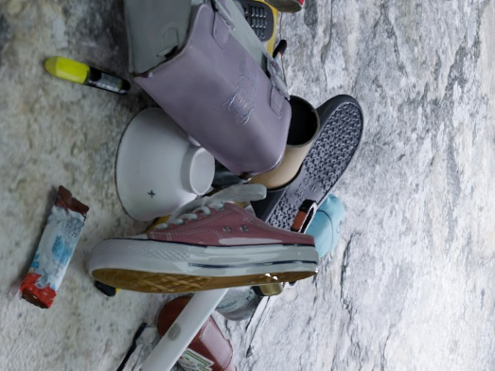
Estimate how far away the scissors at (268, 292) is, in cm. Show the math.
Opposite edges: (283, 203), (244, 356)
True span across the view ~ 19.5 cm
Apparent span = sqrt((283 - 244)**2 + (356 - 203)**2) = 158 px
Focal length ~ 870 px
Distance = focal length * true span / apparent span = 870 * 19.5 / 158 = 107.4 cm
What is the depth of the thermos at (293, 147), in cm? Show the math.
Opposite edges: (310, 103), (267, 189)
True span across the view ~ 11.0 cm
Apparent span = sqrt((310 - 267)**2 + (189 - 103)**2) = 96 px
Distance = focal length * true span / apparent span = 870 * 11.0 / 96 = 99.7 cm
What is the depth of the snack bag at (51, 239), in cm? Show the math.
Opposite edges: (74, 196), (33, 304)
True span across the view ~ 9.9 cm
Apparent span = sqrt((74 - 33)**2 + (304 - 196)**2) = 116 px
Distance = focal length * true span / apparent span = 870 * 9.9 / 116 = 74.2 cm
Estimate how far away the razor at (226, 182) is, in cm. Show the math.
Opposite edges: (215, 160), (278, 295)
True span across the view ~ 16.7 cm
Apparent span = sqrt((278 - 215)**2 + (295 - 160)**2) = 149 px
Distance = focal length * true span / apparent span = 870 * 16.7 / 149 = 97.5 cm
